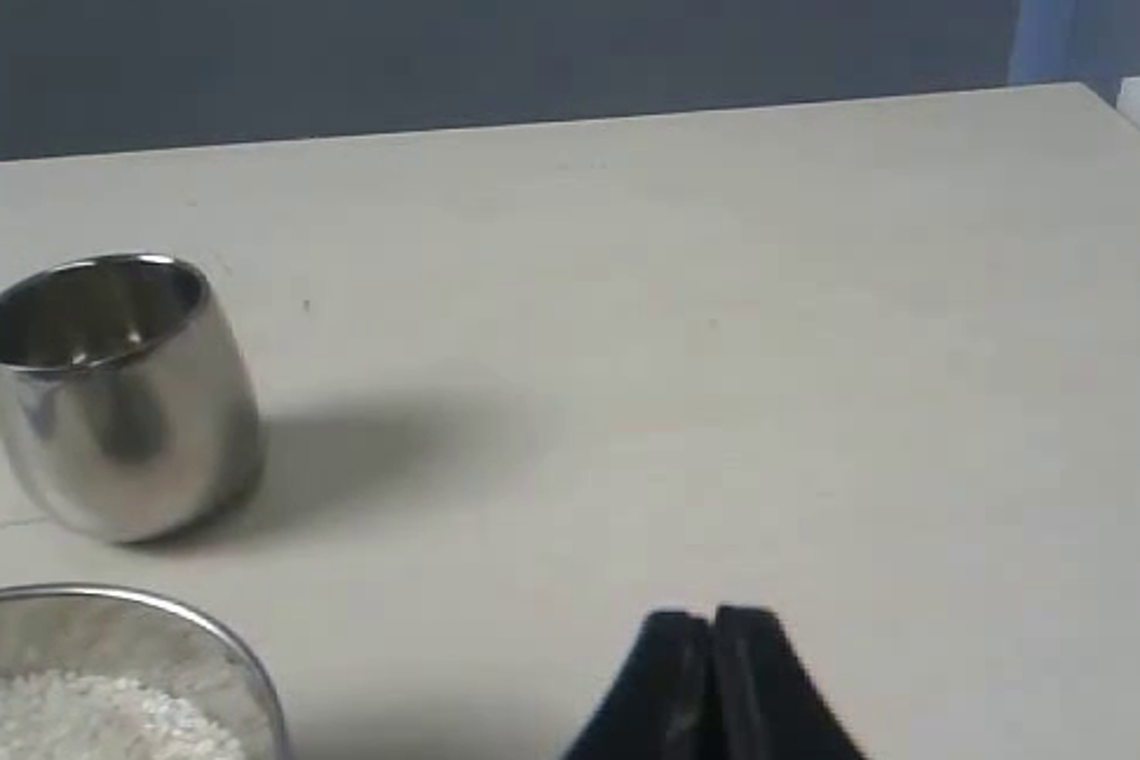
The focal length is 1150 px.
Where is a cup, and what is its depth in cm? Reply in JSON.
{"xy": [120, 397], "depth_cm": 34.0}
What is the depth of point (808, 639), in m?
0.347
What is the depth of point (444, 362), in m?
0.464
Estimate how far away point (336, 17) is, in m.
0.837
